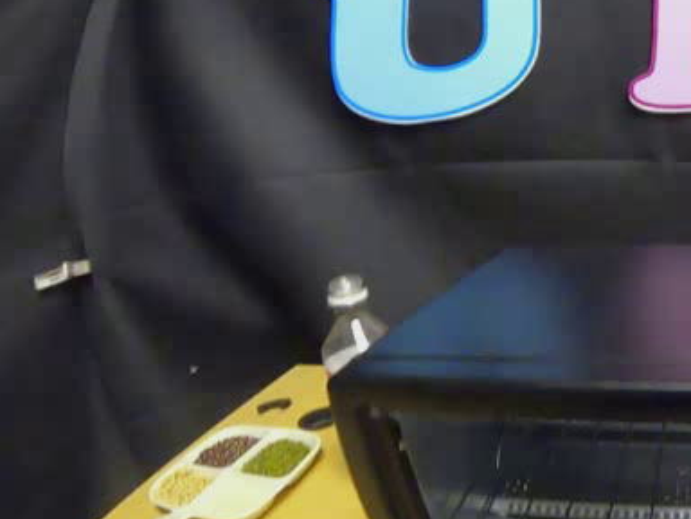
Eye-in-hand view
Question: Is the white divided dish seen at column 236, row 476 nearer to the camera than the spot at pixel column 475, row 372, or the other way round?
Answer: spot at pixel column 475, row 372

Question: Would you say the spot at pixel column 621, row 318 sits under 90 mm away from the camera? (yes/no)
Answer: no

Question: From where the camera is, is the spot at pixel column 515, row 328 the more distant one compared to the spot at pixel column 341, row 312? (yes/no)
Answer: no

Question: For the spot at pixel column 314, row 500 and the spot at pixel column 308, row 150, whose distance to the camera is larger?
Answer: spot at pixel column 308, row 150

Question: Measure how far the spot at pixel column 341, row 312 and the spot at pixel column 515, row 328 are from each other. Report lengths in mm. Leave out the unit.
Answer: 202

